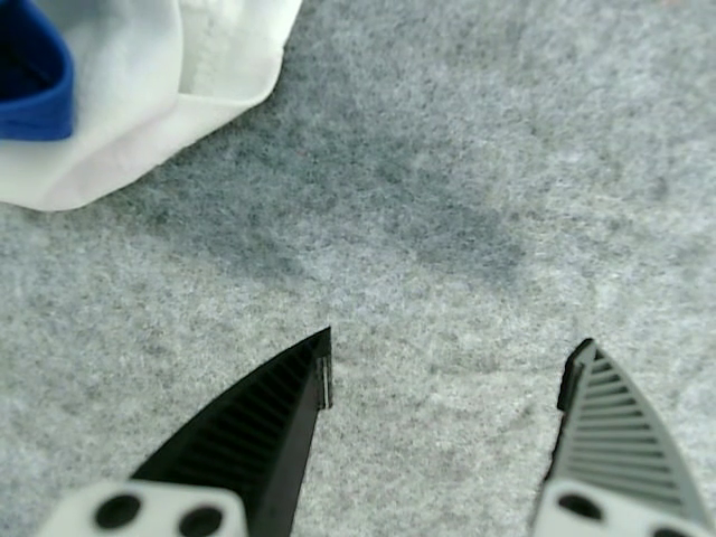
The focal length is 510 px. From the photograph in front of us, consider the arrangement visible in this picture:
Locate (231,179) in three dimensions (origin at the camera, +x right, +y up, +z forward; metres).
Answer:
(-0.027, 0.020, 0.118)

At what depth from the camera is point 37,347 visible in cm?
14.0

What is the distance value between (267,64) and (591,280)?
9.2 centimetres

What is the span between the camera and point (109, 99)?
0.096 m

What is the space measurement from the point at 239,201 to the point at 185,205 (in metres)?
0.013

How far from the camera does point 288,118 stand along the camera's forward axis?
4.39 inches

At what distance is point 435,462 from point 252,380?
78 millimetres

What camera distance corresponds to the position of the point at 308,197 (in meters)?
0.120

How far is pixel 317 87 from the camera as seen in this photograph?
10.9 cm

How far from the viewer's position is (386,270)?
12.7cm

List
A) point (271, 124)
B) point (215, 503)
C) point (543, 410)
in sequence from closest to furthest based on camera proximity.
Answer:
point (215, 503), point (271, 124), point (543, 410)

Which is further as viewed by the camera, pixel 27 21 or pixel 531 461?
pixel 531 461

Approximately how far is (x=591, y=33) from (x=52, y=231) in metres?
0.130

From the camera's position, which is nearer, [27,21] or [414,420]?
[27,21]

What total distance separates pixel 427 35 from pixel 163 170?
0.214 feet

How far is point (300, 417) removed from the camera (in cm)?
10.4

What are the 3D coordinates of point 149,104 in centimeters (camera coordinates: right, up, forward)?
(-3.9, 3.1, 9.9)

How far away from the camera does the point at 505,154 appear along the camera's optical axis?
114mm

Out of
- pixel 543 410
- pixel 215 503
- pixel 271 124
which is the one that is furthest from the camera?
pixel 543 410

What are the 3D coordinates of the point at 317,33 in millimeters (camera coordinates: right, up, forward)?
(-6, 47, 104)

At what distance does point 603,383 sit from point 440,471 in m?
0.074

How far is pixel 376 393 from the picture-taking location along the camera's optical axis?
14.5 cm

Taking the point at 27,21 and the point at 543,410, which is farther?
the point at 543,410
